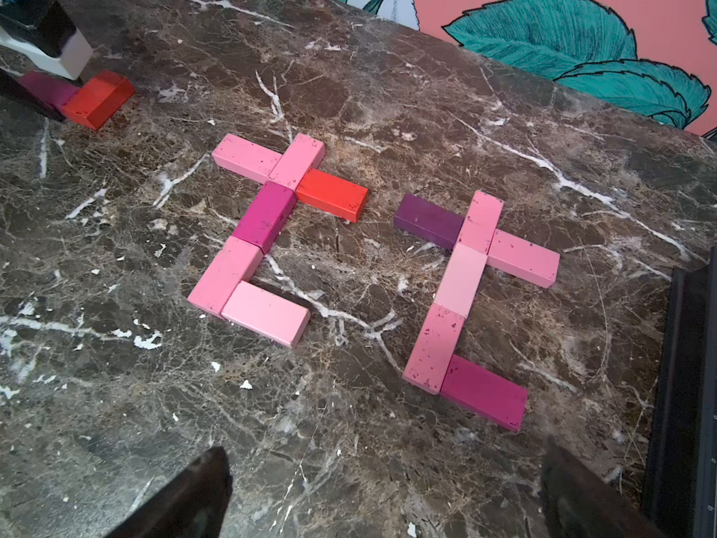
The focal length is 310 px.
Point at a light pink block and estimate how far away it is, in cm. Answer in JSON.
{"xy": [520, 258], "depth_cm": 27.4}
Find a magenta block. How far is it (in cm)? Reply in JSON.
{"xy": [484, 393], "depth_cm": 22.9}
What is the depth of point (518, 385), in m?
0.232
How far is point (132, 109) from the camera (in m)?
0.326
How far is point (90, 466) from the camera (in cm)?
20.7
